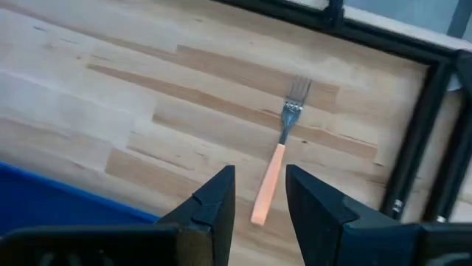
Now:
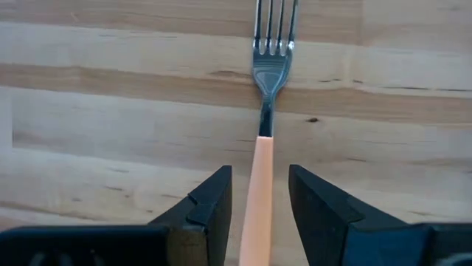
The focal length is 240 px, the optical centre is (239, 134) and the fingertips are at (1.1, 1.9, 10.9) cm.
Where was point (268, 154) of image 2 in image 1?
[281, 153]
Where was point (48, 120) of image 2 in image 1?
[174, 112]
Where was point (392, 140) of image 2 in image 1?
[337, 158]
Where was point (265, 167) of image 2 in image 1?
[278, 159]
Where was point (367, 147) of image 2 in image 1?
[326, 159]
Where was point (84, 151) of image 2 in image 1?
[188, 132]
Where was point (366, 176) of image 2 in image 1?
[323, 173]
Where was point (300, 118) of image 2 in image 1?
[299, 139]
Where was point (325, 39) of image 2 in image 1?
[318, 107]
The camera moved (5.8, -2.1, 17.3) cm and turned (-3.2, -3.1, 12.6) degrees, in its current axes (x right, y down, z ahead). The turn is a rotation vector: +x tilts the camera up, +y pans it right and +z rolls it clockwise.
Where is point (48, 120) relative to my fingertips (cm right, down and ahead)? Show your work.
Match in image 1: (174, 112)
Lens distortion: small
With the camera's turn undone = (174, 112) rotated by (3.2, 3.1, -12.6) degrees = (183, 112)
Shift in x = 183 - 48 = 135 px
Pixels from centre = 183 - 239 = -56 px
Depth = (focal length × move right - pixels from centre × move ahead) / shift = (240 × 5.8 - (-56) × 17.3) / 135 = (1392 - (-968.8)) / 135 = 2360.8 / 135 = 17.5 cm
Right of the camera ≈ -14.2 cm
Down from the camera ≈ -1.0 cm
Offset = (right, down, depth) - fingertips = (-14.2, -1.0, 17.5) - (1.1, 1.9, 10.9) = (-15.3, -2.9, 6.6) cm
Would the fingertips close on that exact spot? no
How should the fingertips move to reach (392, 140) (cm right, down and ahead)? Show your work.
Match in image 1: (337, 158)
Lens distortion: small, but the point shifts too little to triangulate reliably
Depth by eye ≈ 15.3 cm
Right of the camera = (x - centre x) × depth / focal length = (392 - 239) × 15.3 / 240 = 9.8 cm
Down from the camera = (y - centre y) × depth / focal length = (140 - 134) × 15.3 / 240 = 0.4 cm
Offset = (right, down, depth) - fingertips = (9.8, 0.4, 15.3) - (1.1, 1.9, 10.9) = (8.7, -1.5, 4.4) cm
Would the fingertips close on that exact spot? no
